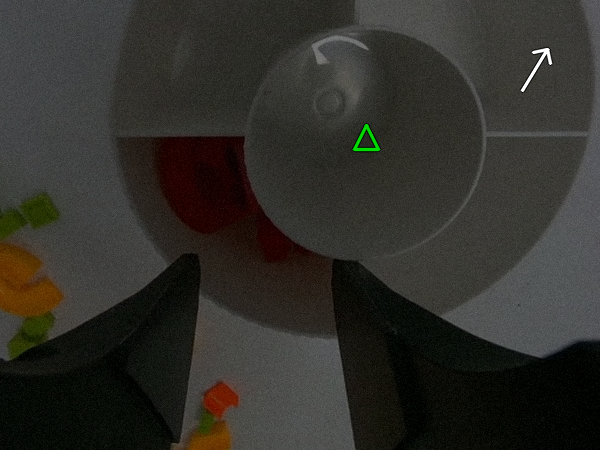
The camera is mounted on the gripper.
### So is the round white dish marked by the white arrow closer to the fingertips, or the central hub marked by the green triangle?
central hub

